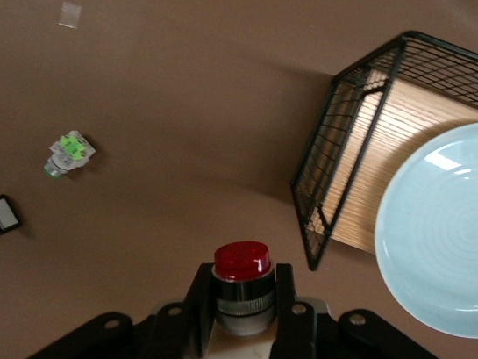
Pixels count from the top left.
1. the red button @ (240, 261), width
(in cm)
2.3
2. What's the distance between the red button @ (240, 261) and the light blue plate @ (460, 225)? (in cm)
23.7
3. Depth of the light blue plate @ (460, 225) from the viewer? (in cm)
29.3
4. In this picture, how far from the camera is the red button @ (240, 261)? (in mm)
139
